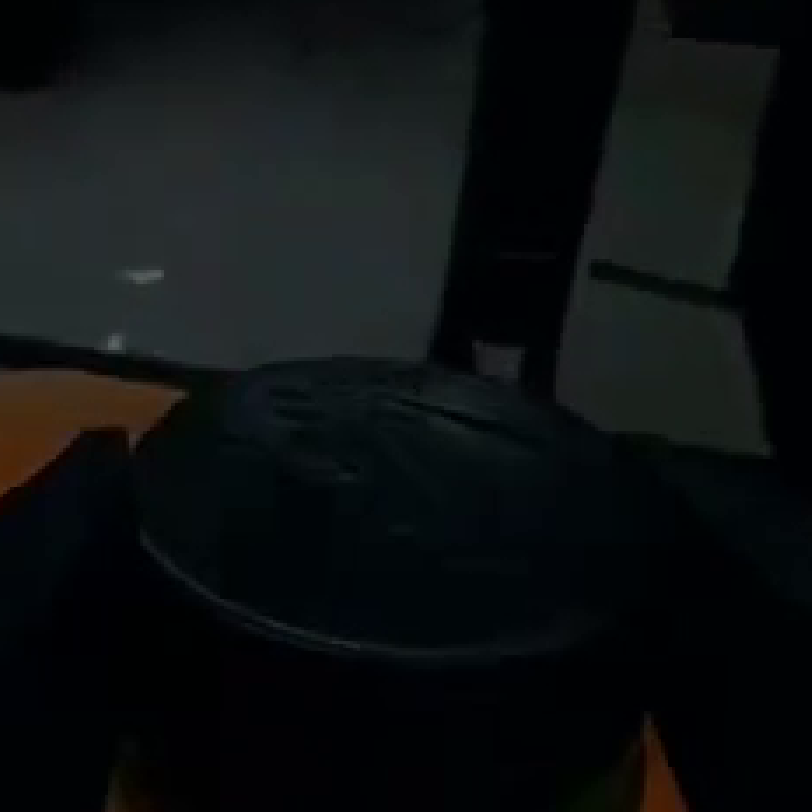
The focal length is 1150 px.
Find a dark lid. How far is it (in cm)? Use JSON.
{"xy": [397, 519], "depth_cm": 8.8}
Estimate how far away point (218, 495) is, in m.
0.090
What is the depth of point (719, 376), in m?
1.709
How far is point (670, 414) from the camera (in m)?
1.625
